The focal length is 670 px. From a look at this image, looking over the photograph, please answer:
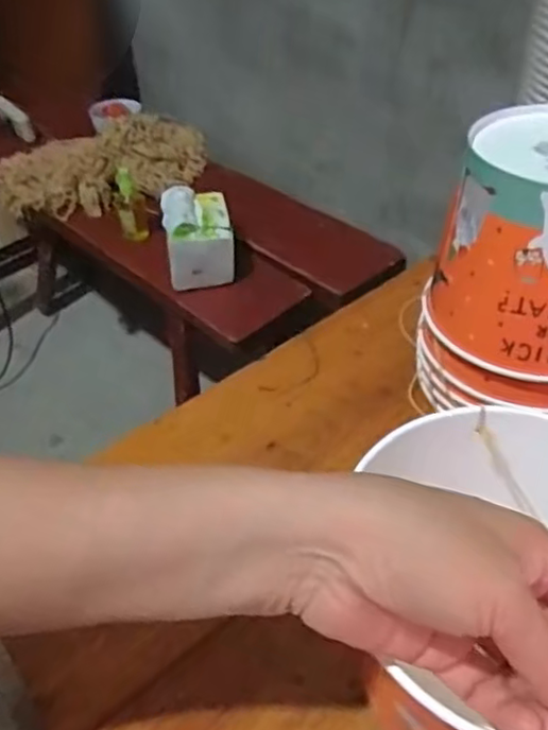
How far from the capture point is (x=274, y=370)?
22.09 inches

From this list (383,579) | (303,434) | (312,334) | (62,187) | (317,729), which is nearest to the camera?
(383,579)

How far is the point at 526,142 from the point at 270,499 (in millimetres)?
340

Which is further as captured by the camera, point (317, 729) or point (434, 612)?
point (317, 729)

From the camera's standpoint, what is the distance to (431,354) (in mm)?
507

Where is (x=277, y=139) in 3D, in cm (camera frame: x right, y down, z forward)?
(0.8, -48.1, 140.9)

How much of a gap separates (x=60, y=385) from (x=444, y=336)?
1.35 m

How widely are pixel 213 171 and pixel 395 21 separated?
41.8 centimetres

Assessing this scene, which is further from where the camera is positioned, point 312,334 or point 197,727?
point 312,334

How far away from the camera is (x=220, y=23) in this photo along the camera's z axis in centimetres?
134.3

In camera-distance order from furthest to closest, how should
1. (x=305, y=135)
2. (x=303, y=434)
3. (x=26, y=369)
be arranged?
1. (x=26, y=369)
2. (x=305, y=135)
3. (x=303, y=434)

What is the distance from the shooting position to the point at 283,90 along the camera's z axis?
1341 millimetres

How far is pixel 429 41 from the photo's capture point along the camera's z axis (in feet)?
3.20

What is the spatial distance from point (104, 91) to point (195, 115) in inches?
8.74

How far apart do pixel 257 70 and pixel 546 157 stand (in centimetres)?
106.4

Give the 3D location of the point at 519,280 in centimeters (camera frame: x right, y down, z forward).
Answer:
(15.6, -5.4, 41.9)

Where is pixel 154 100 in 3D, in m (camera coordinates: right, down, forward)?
(-0.275, -0.611, 1.527)

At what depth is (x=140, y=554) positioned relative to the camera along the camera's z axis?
23.5cm

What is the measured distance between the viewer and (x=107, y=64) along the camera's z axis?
1.50 m

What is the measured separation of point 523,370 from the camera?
45.5 cm

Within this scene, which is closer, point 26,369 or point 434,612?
point 434,612

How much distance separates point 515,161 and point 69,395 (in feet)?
4.71

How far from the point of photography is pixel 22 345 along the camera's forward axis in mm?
1589
